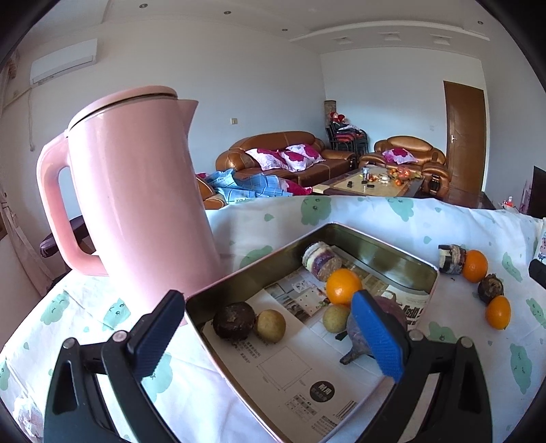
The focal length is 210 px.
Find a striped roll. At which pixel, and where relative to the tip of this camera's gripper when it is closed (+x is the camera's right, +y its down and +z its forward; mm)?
[320, 260], offset (57, -6, 82)

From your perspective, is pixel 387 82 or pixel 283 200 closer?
pixel 283 200

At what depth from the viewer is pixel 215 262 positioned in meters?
0.233

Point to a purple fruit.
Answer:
(355, 329)

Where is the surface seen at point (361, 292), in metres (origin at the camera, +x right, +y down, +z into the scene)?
(0.049, 0.031, 0.098)

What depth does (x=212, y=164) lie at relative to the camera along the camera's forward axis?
2.473m

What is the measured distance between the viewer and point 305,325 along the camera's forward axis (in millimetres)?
177

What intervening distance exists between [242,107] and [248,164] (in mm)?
1005

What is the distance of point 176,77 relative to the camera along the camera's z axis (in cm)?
177.2

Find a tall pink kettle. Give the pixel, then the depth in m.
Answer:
(136, 190), 0.142 m

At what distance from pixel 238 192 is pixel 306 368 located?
1.031 m

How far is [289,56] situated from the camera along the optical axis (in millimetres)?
2767

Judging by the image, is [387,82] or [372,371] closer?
[372,371]

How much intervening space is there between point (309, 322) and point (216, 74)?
297.5 centimetres

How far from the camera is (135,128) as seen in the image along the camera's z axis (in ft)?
0.401

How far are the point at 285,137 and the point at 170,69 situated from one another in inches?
75.12

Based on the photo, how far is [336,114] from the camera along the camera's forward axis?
11.452 ft

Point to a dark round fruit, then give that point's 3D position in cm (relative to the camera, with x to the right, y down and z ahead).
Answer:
[234, 320], at (-2.7, 7.3, 16.2)

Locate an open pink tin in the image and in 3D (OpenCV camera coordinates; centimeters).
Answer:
(389, 262), at (13.8, 3.3, 20.6)

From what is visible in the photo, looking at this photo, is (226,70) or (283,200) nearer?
(283,200)

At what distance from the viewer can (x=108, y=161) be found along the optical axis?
0.119 metres

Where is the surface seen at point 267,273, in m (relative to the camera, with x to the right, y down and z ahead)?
(0.001, 0.042, 0.215)
